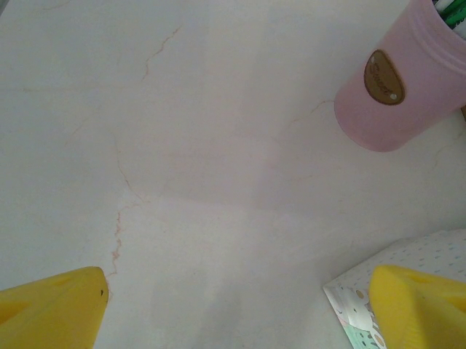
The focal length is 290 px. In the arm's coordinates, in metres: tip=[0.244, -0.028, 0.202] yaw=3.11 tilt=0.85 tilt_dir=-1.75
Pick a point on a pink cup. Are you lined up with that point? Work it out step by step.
Pink cup: at (410, 83)
Going straight down, the gripper lands at: (205, 287)
Error right in the image ≈ 0.168 m
Error up in the image ≈ 0.163 m
Image right, in the arm's axes = (cos(yaw), sin(yaw)) = (cos(3.11), sin(3.11)) = (-1.000, 0.032)
Image up, in the arm's axes = (-sin(yaw), cos(yaw)) = (-0.032, -1.000)
Move = error right × image right + error up × image up = 0.168 × (-1.000, 0.032) + 0.163 × (-0.032, -1.000) = (-0.173, -0.158) m
Target = tip + move = (0.244, -0.028) + (-0.173, -0.158) = (0.071, -0.186) m
Length of the move = √((-0.173)² + (-0.158)²) = 0.234 m
Lined up (within 0.02 m)? 0.234 ≥ 0.02, so no
